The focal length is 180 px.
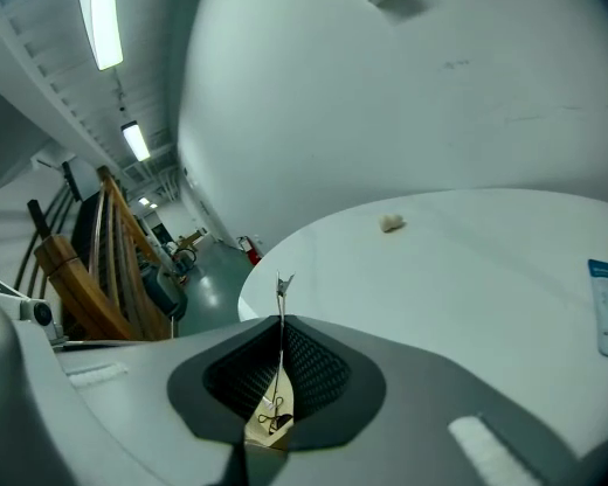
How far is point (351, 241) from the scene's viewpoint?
435 mm

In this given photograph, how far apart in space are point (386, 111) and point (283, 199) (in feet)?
2.43

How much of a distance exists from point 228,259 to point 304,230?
2608mm

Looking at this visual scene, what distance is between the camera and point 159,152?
2.32 m

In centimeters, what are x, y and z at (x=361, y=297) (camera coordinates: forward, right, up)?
(27.7, 9.4, -8.7)

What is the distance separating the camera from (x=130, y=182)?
2.58 meters

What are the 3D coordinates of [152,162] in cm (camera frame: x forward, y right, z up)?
(258.9, -300.3, 159.7)

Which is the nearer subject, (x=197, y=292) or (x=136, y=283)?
(x=136, y=283)

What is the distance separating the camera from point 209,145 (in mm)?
1349

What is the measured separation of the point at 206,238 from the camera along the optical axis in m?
3.92

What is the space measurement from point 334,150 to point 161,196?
451.9cm

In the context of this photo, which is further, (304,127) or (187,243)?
(187,243)

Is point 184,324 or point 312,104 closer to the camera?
point 312,104

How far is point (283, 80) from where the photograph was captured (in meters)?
0.53

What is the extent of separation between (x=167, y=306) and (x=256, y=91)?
7.524 ft

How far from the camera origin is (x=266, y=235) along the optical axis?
1606 millimetres

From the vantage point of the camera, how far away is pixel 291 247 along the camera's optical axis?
1.801ft

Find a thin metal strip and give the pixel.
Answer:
(281, 294)
